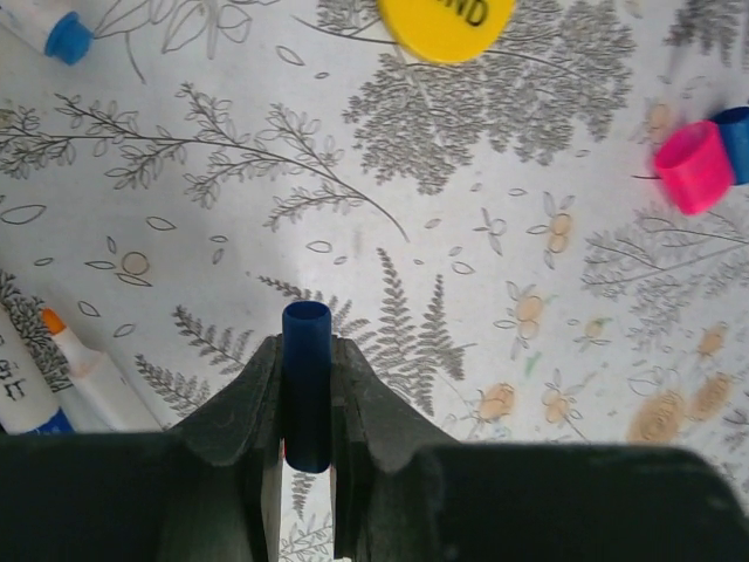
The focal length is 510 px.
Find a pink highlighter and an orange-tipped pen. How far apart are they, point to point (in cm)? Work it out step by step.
Pink highlighter: at (693, 166), depth ≈ 20.1 cm
Orange-tipped pen: at (52, 321), depth ≈ 14.0 cm
Offset in the image plane ≈ 23.3 cm
Depth offset = 20.1 − 14.0 = 6.1 cm
Distance = √(offset in the image plane² + depth offset²) = √(23.3² + 6.1²) = 24.1 cm
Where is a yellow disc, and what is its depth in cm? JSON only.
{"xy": [445, 29], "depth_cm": 15.7}
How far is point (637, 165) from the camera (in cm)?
20.9
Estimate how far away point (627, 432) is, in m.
0.262
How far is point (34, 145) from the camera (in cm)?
13.2
